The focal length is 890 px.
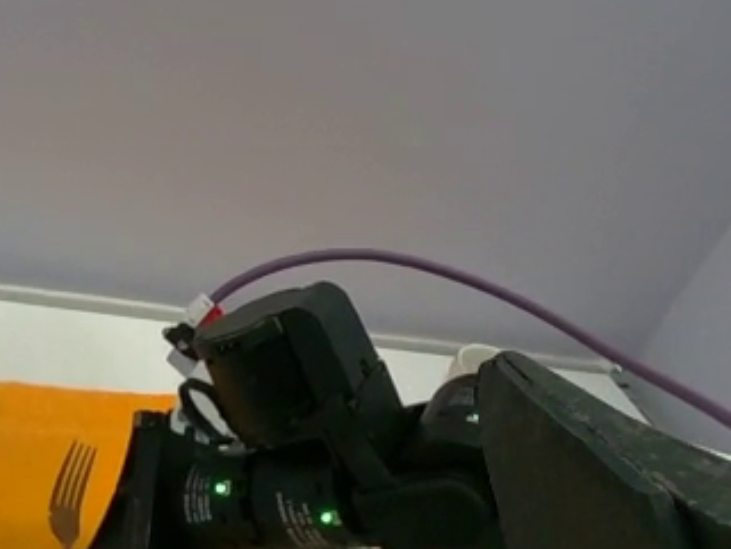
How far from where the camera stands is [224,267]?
2.838 ft

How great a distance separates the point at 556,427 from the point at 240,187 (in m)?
0.72

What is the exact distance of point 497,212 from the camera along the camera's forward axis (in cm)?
94.6

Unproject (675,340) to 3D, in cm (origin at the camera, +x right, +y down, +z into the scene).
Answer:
(37.4, 8.0, 113.1)

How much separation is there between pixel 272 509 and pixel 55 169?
1.464 ft

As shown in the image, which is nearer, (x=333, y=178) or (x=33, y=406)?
(x=33, y=406)

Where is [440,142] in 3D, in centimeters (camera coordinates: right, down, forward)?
(7.0, -12.6, 86.5)

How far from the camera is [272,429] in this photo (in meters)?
0.39

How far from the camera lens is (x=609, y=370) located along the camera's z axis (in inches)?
44.98

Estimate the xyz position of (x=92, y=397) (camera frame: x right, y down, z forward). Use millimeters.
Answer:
(-220, 99, 698)

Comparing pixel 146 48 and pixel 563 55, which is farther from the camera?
pixel 563 55

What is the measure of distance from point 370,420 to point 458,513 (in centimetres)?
5.9

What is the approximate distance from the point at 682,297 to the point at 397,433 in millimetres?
811

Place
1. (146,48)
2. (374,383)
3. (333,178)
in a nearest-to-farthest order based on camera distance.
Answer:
1. (374,383)
2. (146,48)
3. (333,178)

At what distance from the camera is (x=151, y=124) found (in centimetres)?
74.7

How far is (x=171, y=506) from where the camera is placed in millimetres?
441

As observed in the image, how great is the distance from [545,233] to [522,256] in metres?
0.04

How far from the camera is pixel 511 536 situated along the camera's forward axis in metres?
0.14

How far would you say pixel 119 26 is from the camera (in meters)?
0.69

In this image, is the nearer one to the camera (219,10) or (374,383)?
(374,383)

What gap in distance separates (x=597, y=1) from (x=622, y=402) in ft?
1.56

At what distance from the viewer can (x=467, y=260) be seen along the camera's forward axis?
97.3 cm

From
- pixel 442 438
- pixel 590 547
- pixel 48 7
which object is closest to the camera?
pixel 590 547
